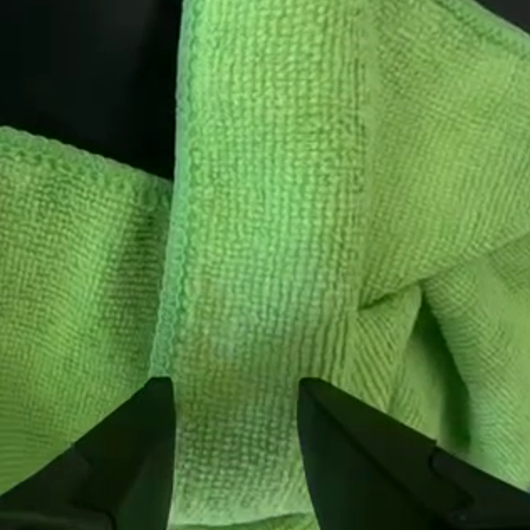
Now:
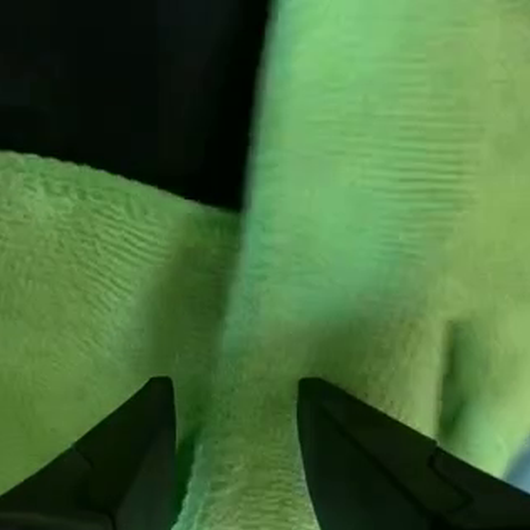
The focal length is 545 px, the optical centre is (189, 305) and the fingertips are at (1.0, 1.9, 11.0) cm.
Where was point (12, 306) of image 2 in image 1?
[4, 272]
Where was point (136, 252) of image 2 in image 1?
[106, 220]
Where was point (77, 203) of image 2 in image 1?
[50, 174]
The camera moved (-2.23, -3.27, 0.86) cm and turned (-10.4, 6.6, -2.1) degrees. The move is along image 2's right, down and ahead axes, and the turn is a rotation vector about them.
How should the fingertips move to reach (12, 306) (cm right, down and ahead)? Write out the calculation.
In image 1: (4, 272)
Lens distortion: small
Without the rotation = (4, 272) rotated by (10.4, -6.6, 2.1) degrees = (-73, 158)
Disparity in y = 158 − 306 = -148 px
Pixels from centre = 158 − 305 = -147 px
Depth = (focal length × move down − pixels from centre × move ahead) / disparity = (545 × (-3.27) − (-147) × 0.86) / (-148) = (-1782.15 − (-126.42)) / (-148) = -1655.73 / (-148) = 11.2 cm
Right of the camera = (x − centre x) × depth / focal length = (12 − 189) × 11.2 / 545 = -3.6 cm
Down from the camera = (y − centre y) × depth / focal length = (306 − 305) × 11.2 / 545 = 0.0 cm
From the fingertips = (right, down, depth) − fingertips = (-3.6, 0.0, 11.2) − (1.0, 1.9, 11.0) = (-4.6, -1.9, 0.2) cm
Between the fingers? maybe
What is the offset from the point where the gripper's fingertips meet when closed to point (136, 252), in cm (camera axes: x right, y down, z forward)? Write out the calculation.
In image 1: (106, 220)
Lens distortion: small
Without the rotation = (106, 220) rotated by (10.4, -6.6, 2.1) degrees = (40, 106)
Disparity in y = 106 − 252 = -146 px
Pixels from centre = 106 − 305 = -199 px
Depth = (focal length × move down − pixels from centre × move ahead) / disparity = (545 × (-3.27) − (-199) × 0.86) / (-146) = (-1782.15 − (-171.14)) / (-146) = -1611.01 / (-146) = 11.0 cm
Right of the camera = (x − centre x) × depth / focal length = (136 − 189) × 11.0 / 545 = -1.1 cm
Down from the camera = (y − centre y) × depth / focal length = (252 − 305) × 11.0 / 545 = -1.1 cm
From the fingertips = (right, down, depth) − fingertips = (-1.1, -1.1, 11.0) − (1.0, 1.9, 11.0) = (-2.1, -3.0, 0.0) cm
Between the fingers? no
